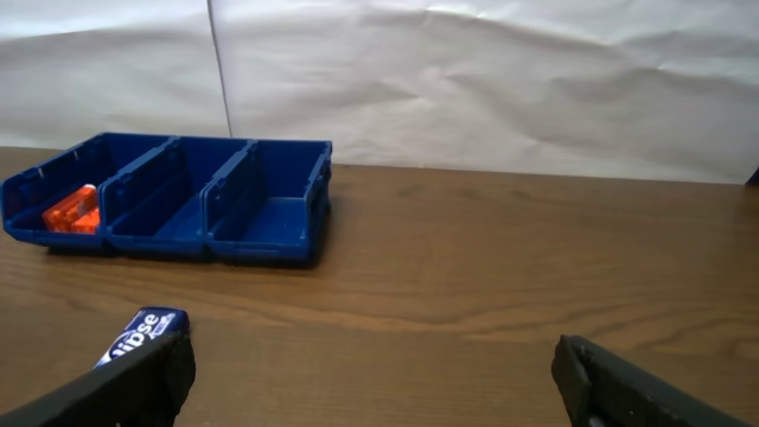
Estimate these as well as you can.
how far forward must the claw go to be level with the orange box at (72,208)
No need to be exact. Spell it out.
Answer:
Twenty-eight centimetres.
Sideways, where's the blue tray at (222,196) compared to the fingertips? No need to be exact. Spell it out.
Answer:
Sixteen centimetres to the left.
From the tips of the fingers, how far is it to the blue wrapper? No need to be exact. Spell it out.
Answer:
Twenty-six centimetres.
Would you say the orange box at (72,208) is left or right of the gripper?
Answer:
Left.
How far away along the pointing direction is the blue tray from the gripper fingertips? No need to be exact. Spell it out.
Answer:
Twenty-seven centimetres.
